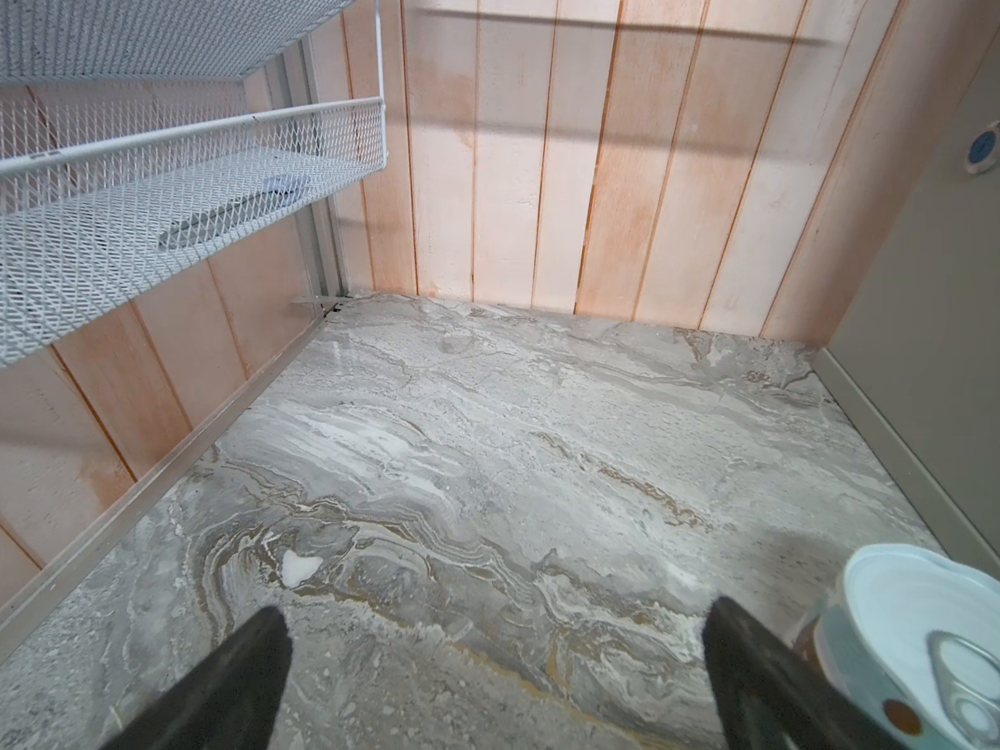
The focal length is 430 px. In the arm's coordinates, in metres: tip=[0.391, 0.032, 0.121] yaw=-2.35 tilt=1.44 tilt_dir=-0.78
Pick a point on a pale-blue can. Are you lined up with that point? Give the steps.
Pale-blue can: pixel (944, 647)
Where the gripper would land if it went straight down: below the picture
Error right in the picture ≈ 0.155 m
Error up in the picture ≈ 0.020 m
Picture right, in the arm's axes = (cos(yaw), sin(yaw)) = (cos(-2.35), sin(-2.35)) = (-0.703, -0.711)
Picture up, in the arm's axes = (-sin(yaw), cos(yaw)) = (0.711, -0.703)
Move = error right * picture right + error up * picture up = 0.155 * (-0.703, -0.711) + 0.020 * (0.711, -0.703) = (-0.095, -0.124) m
Target = tip + move = (0.391, 0.032) + (-0.095, -0.124) = (0.296, -0.092) m
Length of the move = sqrt((-0.095)^2 + (-0.124)^2) = 0.156 m
Lined up (within 0.02 m)? 0.156 >= 0.02, so no
